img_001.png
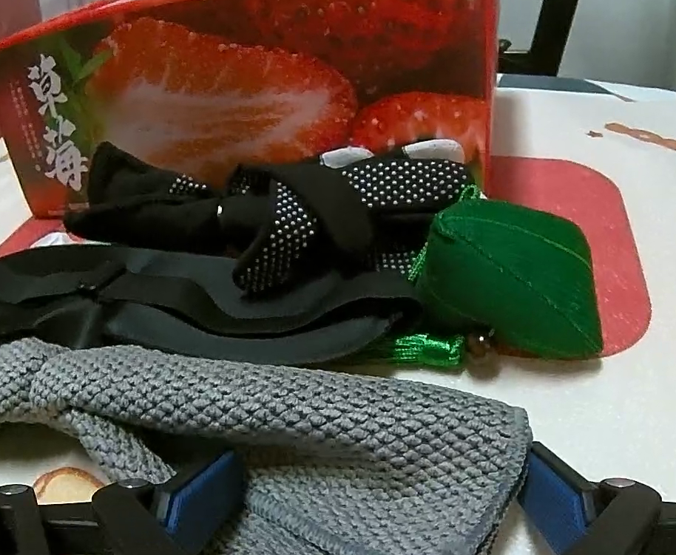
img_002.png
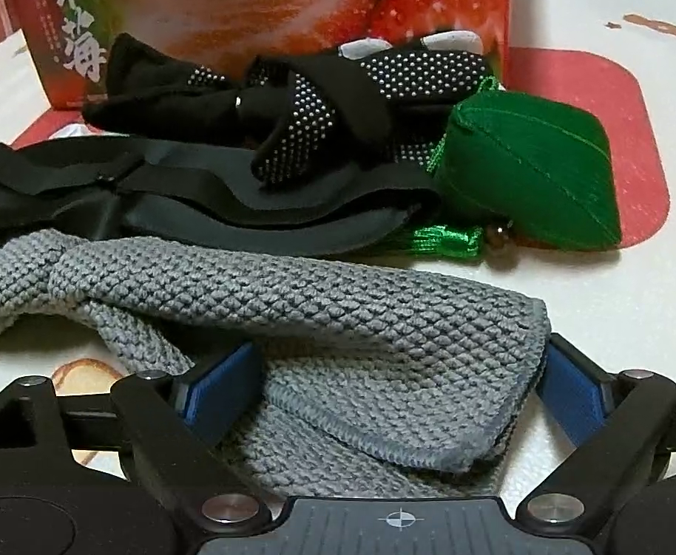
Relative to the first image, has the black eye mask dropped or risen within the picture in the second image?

risen

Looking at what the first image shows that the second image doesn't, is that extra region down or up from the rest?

up

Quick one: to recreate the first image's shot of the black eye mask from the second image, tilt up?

yes

